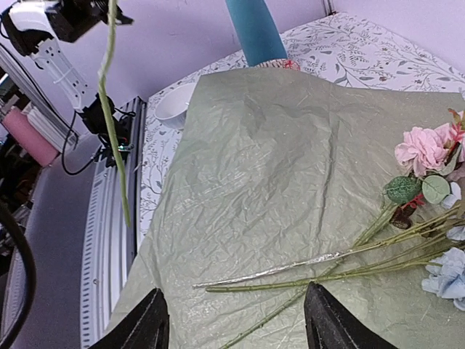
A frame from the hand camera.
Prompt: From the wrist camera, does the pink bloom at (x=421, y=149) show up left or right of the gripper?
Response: right

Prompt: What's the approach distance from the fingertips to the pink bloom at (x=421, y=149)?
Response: 15.6 cm

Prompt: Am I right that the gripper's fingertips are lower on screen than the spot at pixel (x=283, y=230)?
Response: yes

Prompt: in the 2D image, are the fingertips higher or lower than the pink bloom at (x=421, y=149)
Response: lower

